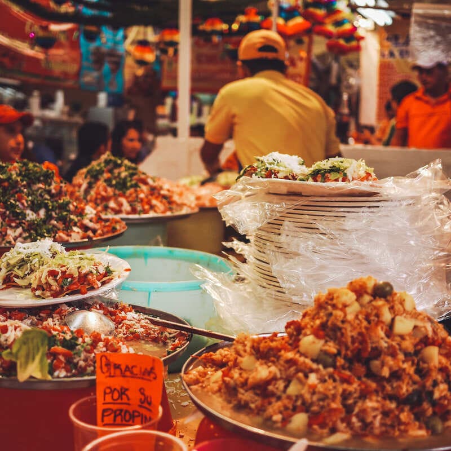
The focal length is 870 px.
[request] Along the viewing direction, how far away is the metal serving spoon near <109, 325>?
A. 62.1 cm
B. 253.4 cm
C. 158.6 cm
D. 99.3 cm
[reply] C
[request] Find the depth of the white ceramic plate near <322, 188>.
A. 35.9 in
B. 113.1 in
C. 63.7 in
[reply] C
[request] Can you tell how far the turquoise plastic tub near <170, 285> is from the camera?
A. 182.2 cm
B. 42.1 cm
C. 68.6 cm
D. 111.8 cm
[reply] A
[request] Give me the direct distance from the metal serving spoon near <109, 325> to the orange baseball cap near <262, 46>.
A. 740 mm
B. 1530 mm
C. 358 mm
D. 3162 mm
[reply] B
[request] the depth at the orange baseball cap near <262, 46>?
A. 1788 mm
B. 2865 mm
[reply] B
